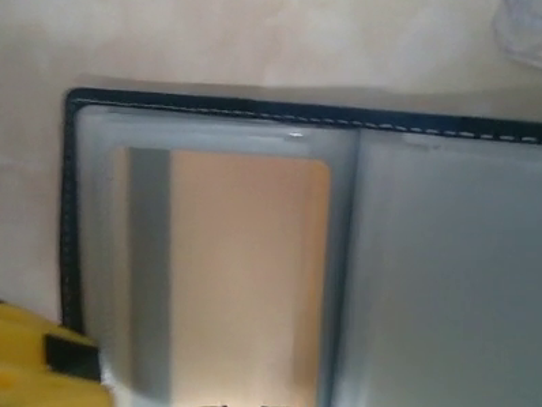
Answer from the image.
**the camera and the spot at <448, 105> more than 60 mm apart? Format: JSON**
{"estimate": true}

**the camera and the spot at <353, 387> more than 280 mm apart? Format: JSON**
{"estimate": false}

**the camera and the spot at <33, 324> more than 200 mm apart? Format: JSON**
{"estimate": false}

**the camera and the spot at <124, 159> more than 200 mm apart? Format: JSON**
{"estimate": false}

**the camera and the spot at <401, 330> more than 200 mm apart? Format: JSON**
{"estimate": false}

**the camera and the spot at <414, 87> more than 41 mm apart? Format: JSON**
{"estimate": true}

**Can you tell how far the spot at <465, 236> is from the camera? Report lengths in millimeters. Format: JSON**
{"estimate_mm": 99}

